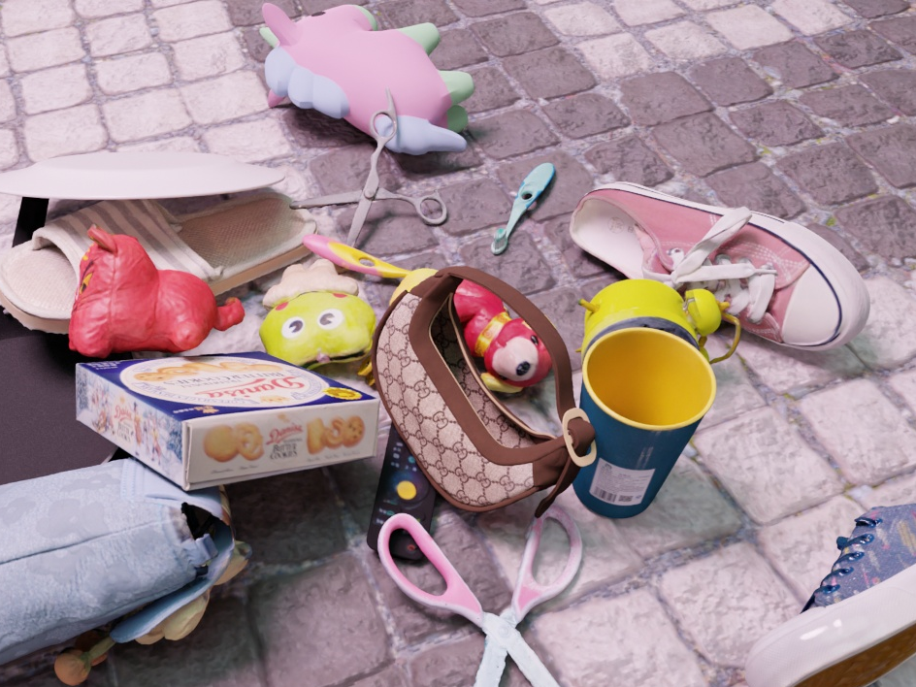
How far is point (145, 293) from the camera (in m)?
0.58
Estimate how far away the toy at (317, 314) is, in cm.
70.3
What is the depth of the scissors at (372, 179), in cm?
78.4
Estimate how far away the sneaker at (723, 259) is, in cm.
69.0
